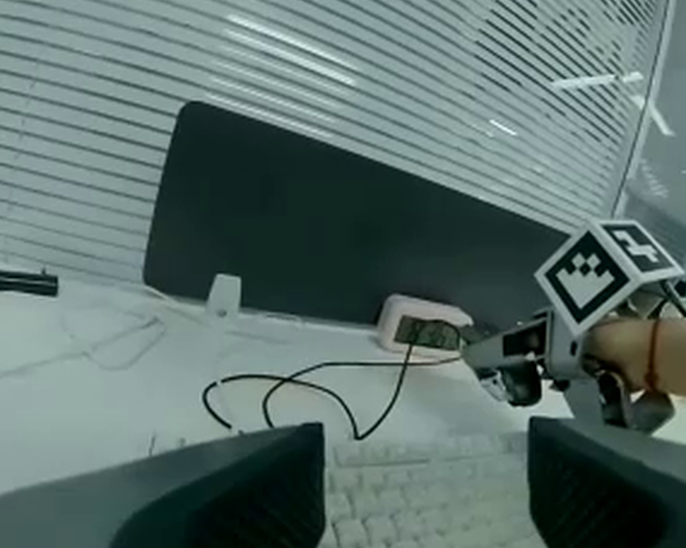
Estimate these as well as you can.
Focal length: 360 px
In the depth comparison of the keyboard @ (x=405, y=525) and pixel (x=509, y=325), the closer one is the keyboard @ (x=405, y=525).
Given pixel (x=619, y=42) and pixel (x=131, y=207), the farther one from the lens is pixel (x=619, y=42).
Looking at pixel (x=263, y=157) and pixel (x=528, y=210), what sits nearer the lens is pixel (x=263, y=157).
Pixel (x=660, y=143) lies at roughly 68.4 cm from the camera.
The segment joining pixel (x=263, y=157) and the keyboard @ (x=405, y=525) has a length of 40.0 cm.
